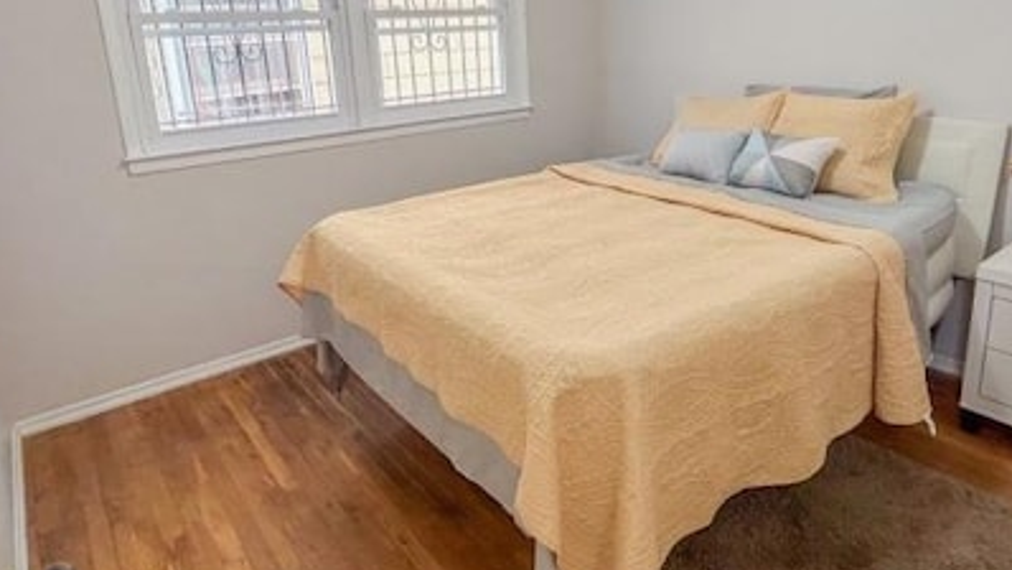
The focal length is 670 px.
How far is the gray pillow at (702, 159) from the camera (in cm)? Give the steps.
Opposite edges: (658, 152), (740, 152)
Physical size ≈ 34.5 cm
Size in pixels = 740 - 658 = 82 px
Depth = focal length · physical size / size in pixels = 670 · 34.5 / 82 = 281.9 cm
